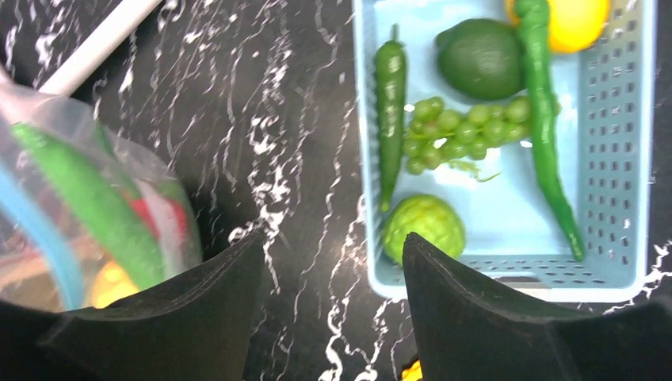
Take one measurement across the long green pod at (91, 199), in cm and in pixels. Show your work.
Actual span ≈ 2.9 cm
Endpoints: (74, 214), (109, 185)
Span in the image = √((109 - 74)² + (214 - 185)²) = 45 px
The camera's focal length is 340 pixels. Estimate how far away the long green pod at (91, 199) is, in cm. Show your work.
Depth = focal length · actual span / span in the image = 340 · 2.9 / 45 = 21.9 cm
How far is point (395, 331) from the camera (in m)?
0.384
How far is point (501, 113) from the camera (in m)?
0.299
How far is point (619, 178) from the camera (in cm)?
27.3
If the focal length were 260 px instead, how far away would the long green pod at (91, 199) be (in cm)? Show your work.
Depth = focal length · actual span / span in the image = 260 · 2.9 / 45 = 16.8 cm
